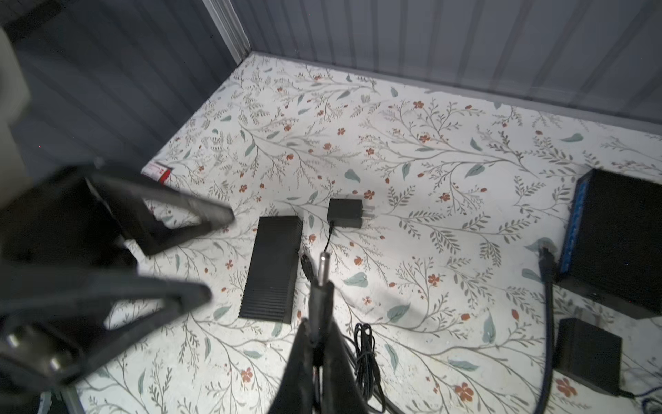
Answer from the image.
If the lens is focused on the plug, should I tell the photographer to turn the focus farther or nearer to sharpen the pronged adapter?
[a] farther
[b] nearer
a
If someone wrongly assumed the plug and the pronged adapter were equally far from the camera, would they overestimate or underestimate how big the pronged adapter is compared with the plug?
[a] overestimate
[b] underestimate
b
